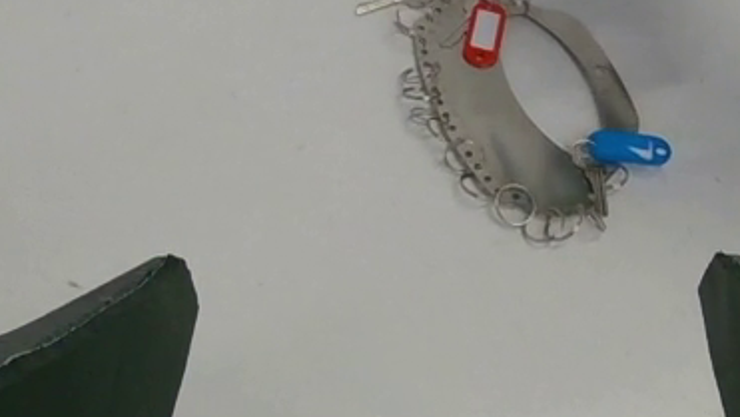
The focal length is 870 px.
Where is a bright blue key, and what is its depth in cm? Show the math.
Pixel: (617, 148)
Opposite edges: (589, 146), (670, 149)
Span in pixels = √((670 - 589)² + (149 - 146)²) = 81 px
True span ≈ 4.7 cm
Depth = focal length × true span / span in pixels = 870 × 4.7 / 81 = 50.5 cm
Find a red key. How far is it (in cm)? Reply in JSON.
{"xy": [483, 38], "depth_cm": 52.7}
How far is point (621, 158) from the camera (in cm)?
48.6
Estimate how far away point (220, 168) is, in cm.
46.3
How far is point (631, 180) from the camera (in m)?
0.492
